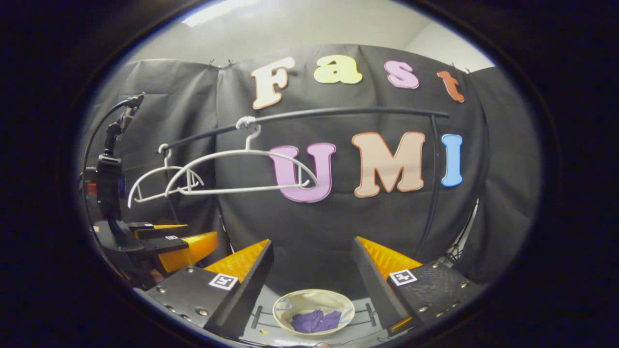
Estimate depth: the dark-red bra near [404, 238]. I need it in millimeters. not visible
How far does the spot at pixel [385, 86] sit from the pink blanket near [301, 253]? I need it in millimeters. no pink blanket in this image
Camera distance of the black rail near [348, 112]? I need it in millimeters. about 310 mm
